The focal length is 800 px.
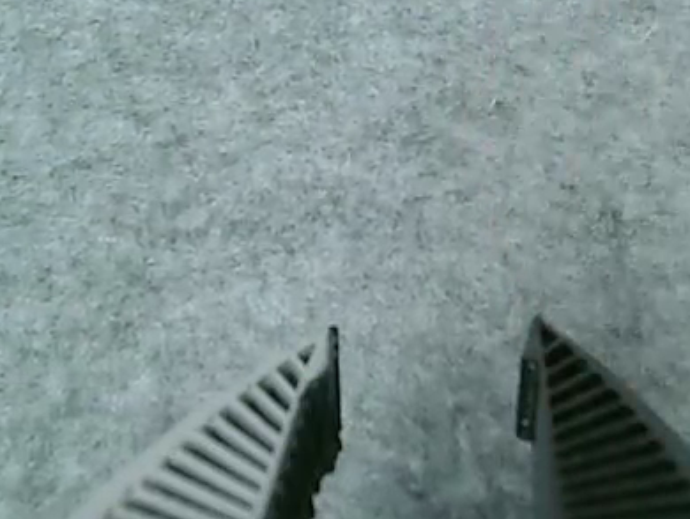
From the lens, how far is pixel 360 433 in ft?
0.573

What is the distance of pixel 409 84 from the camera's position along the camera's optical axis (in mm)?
211

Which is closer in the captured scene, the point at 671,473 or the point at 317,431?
the point at 671,473

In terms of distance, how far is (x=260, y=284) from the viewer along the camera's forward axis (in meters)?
0.187

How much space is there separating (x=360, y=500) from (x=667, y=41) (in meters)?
0.151

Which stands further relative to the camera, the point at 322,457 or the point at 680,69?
the point at 680,69

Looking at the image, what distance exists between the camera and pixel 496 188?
199mm

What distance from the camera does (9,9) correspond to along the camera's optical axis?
0.214 metres

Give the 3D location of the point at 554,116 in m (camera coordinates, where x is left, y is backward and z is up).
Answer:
(-0.056, -0.209, 0.038)

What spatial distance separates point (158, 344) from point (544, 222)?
9.5 centimetres

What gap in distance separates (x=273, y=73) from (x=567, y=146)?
0.079 meters

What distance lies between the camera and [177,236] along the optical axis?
190 mm

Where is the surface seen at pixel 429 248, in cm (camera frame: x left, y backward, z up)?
(-2.0, -19.2, 0.3)

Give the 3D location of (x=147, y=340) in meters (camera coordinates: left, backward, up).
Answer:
(0.043, -0.180, -0.018)

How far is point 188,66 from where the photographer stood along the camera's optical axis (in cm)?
20.9

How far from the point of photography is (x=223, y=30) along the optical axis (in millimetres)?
215

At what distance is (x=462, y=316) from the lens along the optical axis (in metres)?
0.186

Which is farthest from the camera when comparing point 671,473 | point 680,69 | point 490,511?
point 680,69

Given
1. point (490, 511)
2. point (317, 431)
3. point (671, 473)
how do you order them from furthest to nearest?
point (490, 511) > point (317, 431) > point (671, 473)

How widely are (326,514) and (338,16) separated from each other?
0.129 meters

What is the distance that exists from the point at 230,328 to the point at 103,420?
0.104 ft

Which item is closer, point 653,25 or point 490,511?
point 490,511

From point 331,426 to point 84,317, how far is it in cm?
7.8
